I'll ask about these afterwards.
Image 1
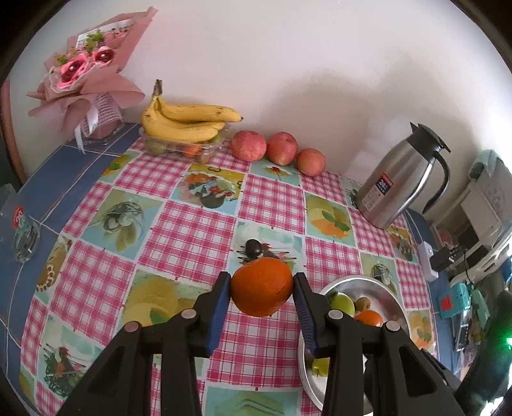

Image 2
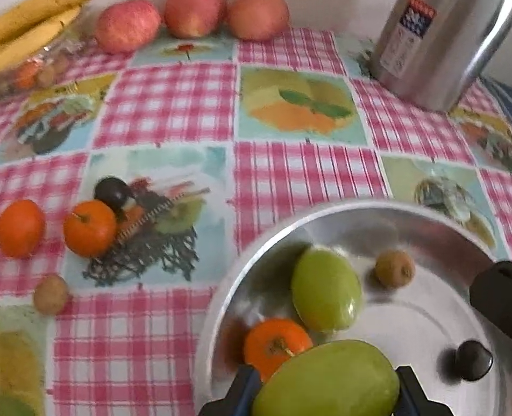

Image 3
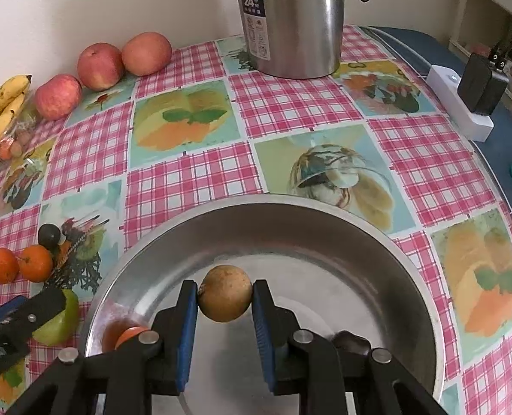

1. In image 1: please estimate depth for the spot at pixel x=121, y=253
9.0 in.
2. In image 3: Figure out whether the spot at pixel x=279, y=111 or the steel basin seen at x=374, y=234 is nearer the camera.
The steel basin seen at x=374, y=234.
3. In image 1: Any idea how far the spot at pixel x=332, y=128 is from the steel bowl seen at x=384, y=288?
15.1 in.
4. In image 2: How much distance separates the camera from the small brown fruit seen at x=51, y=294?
6.7 in.
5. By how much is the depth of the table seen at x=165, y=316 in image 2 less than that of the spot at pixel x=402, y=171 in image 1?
5.9 in.
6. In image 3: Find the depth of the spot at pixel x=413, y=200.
7.9 in.
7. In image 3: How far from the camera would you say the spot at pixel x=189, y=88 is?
11.6 in.
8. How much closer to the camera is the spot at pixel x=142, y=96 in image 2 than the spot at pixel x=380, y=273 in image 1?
1.8 in.
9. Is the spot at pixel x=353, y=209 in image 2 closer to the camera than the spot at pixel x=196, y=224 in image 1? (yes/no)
Yes.
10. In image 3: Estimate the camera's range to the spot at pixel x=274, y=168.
8.9 in.
